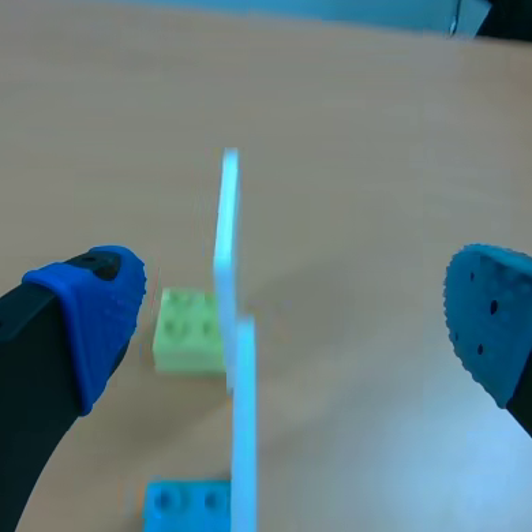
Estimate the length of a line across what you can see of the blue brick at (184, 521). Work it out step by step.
Real size ≈ 2.9 cm
Edge pixels: (143, 521), (229, 521)
Size in the image = 229 − 143 = 86 px
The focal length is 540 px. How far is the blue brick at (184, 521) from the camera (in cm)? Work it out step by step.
Distance = focal length × real size ÷ size in the image = 540 × 2.9 ÷ 86 = 18.2 cm
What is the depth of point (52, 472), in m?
0.214
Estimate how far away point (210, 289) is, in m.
0.283
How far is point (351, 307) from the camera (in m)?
0.279
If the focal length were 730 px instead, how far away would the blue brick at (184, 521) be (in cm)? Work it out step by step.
Distance = focal length × real size ÷ size in the image = 730 × 2.9 ÷ 86 = 24.6 cm
